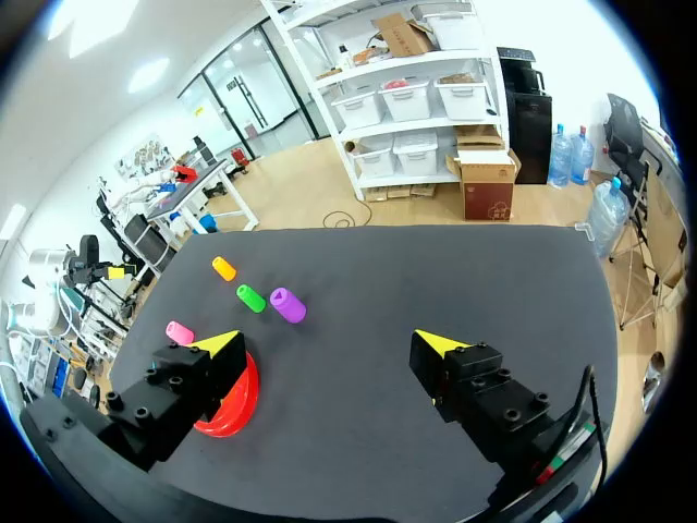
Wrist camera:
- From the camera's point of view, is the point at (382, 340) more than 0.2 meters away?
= yes
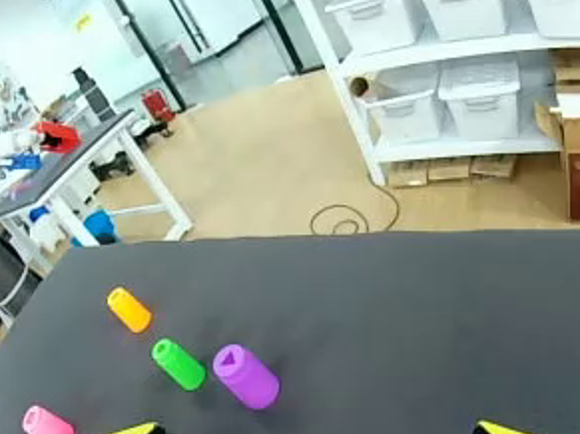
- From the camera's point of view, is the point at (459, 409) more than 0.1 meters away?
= yes
